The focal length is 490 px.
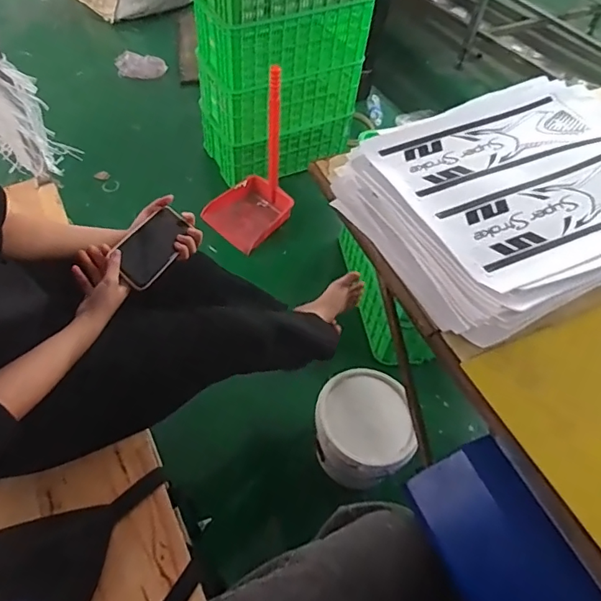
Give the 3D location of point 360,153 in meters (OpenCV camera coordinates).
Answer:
(0.068, -0.181, 0.588)

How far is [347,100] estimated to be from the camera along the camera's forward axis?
2.013m

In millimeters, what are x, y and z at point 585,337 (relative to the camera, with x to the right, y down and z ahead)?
(289, 32, 572)

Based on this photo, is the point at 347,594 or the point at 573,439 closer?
the point at 573,439

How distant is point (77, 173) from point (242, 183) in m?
0.748

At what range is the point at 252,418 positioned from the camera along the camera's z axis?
2.172 metres

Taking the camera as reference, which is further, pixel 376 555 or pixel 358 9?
pixel 358 9

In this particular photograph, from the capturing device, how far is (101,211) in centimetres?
192.7

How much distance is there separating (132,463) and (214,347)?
20.6cm

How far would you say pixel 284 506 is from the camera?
1.969 m

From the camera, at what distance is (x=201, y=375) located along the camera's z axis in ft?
2.577

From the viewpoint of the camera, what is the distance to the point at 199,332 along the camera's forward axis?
764 mm

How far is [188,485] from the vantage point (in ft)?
7.123

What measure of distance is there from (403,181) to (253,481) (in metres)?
1.763

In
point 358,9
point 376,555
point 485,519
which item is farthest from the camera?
point 358,9

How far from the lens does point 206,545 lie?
2.031 meters

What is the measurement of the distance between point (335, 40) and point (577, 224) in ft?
4.964

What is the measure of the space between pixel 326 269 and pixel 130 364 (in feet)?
4.221

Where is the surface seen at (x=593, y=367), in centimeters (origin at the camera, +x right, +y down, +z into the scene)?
(28.8, 6.0, 55.8)

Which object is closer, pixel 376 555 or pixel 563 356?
pixel 563 356

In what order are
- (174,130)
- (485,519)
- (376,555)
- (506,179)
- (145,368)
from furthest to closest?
(174,130) → (145,368) → (376,555) → (506,179) → (485,519)

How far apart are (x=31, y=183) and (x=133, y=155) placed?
124.4 centimetres

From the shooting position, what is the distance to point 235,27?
5.030 feet
